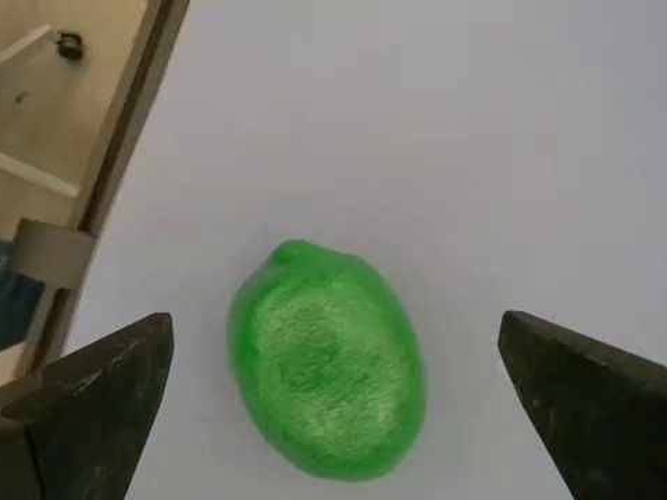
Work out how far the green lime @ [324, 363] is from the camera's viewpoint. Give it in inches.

5.6 inches or so.

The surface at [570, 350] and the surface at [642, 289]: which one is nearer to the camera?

It looks like the surface at [570, 350] is nearer.

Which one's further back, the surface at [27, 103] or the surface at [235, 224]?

Looks like the surface at [27, 103].

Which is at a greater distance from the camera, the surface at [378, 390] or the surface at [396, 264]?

Probably the surface at [396, 264].

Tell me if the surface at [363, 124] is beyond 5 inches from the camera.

Yes.

